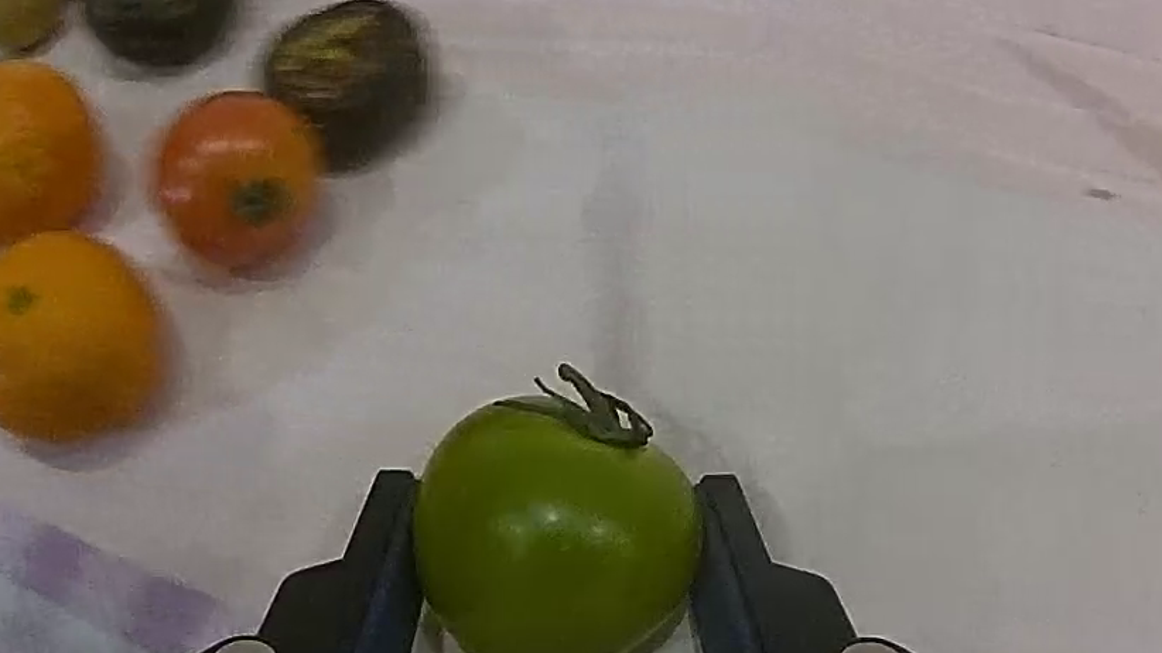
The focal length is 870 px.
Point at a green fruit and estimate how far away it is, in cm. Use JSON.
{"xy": [552, 522], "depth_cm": 9.8}
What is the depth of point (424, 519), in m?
0.11
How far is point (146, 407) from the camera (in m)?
0.14
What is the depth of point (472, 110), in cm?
17.7
